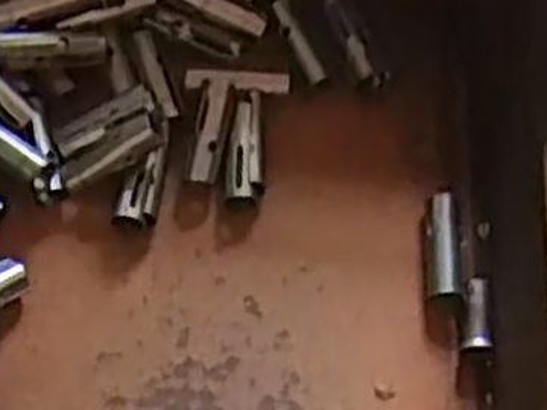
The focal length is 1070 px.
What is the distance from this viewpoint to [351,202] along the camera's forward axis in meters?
0.378

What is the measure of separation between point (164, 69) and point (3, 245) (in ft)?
0.278

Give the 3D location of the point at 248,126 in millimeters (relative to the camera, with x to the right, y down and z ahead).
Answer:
(-9, -27, 372)

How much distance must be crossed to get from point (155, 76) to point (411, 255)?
10.8 centimetres

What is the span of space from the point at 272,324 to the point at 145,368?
0.044 meters

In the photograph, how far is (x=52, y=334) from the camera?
342mm

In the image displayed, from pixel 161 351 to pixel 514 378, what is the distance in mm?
114

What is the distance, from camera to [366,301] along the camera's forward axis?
361 mm

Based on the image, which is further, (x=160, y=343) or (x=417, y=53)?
(x=417, y=53)

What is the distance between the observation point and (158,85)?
0.374 meters

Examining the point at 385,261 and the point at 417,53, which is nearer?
the point at 385,261

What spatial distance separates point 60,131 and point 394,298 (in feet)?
0.417

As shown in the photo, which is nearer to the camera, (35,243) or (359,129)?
(35,243)

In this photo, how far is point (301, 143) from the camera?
15.11 inches

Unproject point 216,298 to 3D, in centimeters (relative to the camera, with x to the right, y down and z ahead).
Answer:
(-1.9, 3.1, 35.4)

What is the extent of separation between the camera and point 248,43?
1.274ft

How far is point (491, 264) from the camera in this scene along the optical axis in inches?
14.21

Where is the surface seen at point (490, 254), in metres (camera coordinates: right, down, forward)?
(0.073, 0.017, 0.363)

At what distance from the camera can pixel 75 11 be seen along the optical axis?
36.4 cm

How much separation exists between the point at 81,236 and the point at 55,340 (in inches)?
1.47

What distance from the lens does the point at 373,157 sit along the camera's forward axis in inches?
15.24
